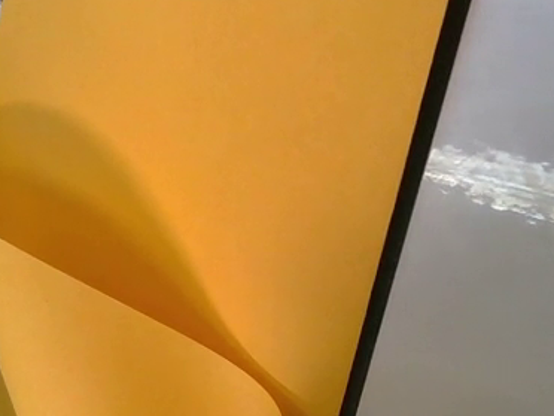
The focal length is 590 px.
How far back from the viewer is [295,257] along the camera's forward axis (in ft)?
0.292

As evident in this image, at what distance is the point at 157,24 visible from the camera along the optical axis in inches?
4.03

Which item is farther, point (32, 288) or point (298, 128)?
point (32, 288)

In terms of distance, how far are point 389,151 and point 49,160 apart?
7.4cm

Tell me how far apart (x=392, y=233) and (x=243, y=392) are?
0.124ft

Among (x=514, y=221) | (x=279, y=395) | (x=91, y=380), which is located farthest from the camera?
(x=91, y=380)

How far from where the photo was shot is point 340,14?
83 mm

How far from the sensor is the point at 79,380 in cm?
12.1

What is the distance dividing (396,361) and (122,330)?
2.19 inches

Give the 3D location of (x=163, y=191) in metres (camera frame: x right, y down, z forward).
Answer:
(-0.020, -0.003, 0.103)

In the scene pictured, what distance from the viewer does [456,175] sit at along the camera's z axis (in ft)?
0.246

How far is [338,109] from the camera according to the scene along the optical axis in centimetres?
8.4

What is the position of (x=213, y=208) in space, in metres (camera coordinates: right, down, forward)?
(-0.010, 0.000, 0.097)

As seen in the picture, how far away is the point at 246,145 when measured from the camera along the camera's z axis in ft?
0.305

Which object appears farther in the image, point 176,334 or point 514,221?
point 176,334

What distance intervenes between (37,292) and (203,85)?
0.205ft

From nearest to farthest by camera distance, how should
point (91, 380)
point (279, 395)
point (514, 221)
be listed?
1. point (514, 221)
2. point (279, 395)
3. point (91, 380)

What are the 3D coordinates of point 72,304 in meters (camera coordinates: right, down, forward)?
(-0.042, 0.020, 0.120)

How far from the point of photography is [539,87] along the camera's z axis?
69mm

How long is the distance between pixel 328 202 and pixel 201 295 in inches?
1.16

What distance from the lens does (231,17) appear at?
0.093 metres

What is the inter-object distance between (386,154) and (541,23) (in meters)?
0.023
